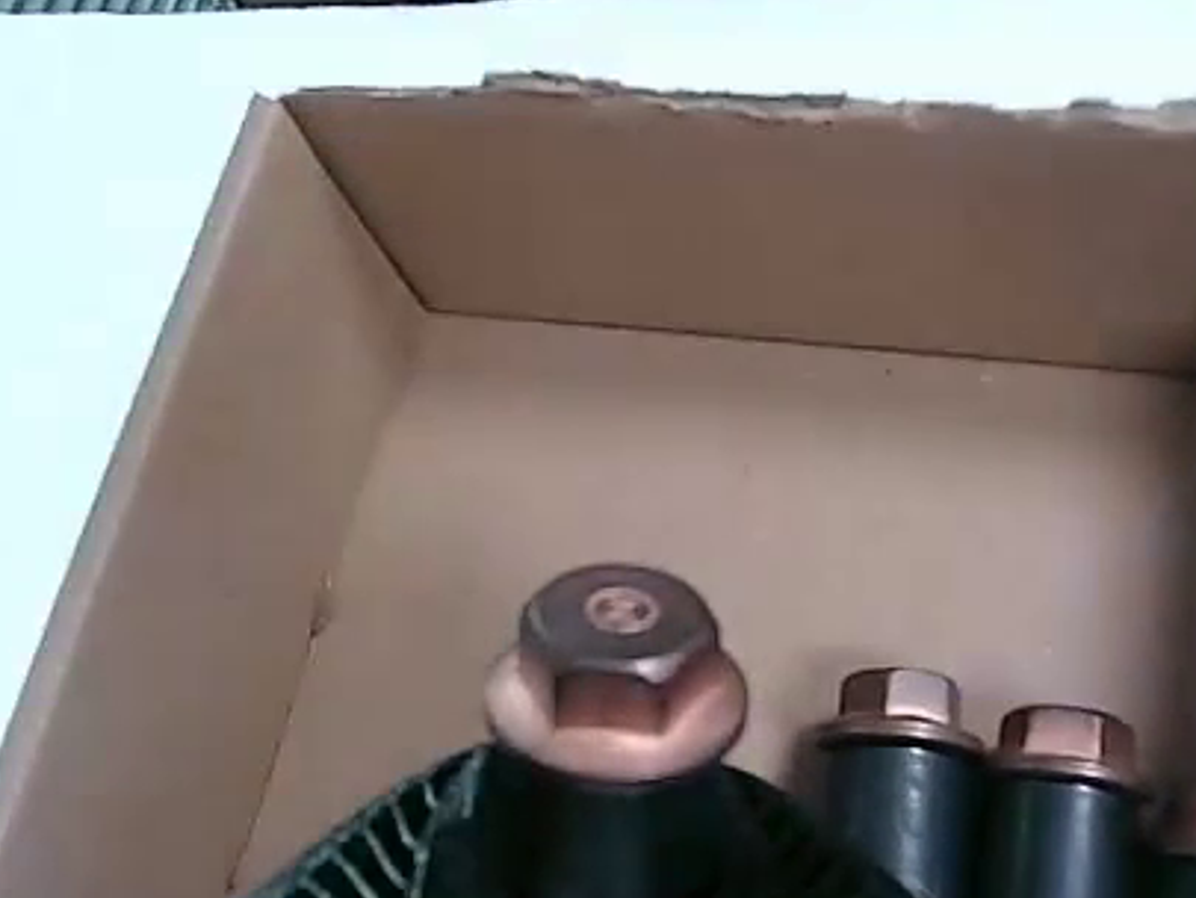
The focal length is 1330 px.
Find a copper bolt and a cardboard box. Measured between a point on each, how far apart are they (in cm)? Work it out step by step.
Copper bolt: pixel (1061, 739), depth ≈ 15.9 cm
Cardboard box: pixel (1147, 415), depth ≈ 18.9 cm
Difference in the image plane ≈ 4.8 cm
Depth difference = 18.9 - 15.9 = 3.0 cm
Straight-line distance = sqrt(difference in the image plane^2 + depth difference^2) = sqrt(4.8^2 + 3.0^2) = 5.7 cm
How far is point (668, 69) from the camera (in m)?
0.234
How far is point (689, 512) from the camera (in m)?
0.200
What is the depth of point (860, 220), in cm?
17.3
